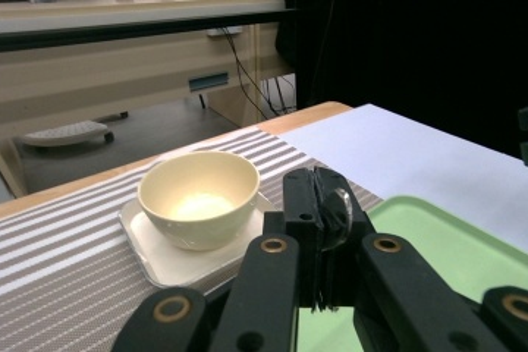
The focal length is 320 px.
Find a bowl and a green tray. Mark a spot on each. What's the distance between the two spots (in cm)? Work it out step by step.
Bowl: pixel (198, 188), depth ~ 37.0 cm
Green tray: pixel (478, 264), depth ~ 31.9 cm
Difference in the image plane ~ 30.4 cm
Depth difference = 37.0 - 31.9 = 5.1 cm
Total distance = sqrt(difference in the image plane**2 + depth difference**2) = sqrt(30.4**2 + 5.1**2) = 30.8 cm
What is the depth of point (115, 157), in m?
1.627
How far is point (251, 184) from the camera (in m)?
0.344
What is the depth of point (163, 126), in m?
1.932
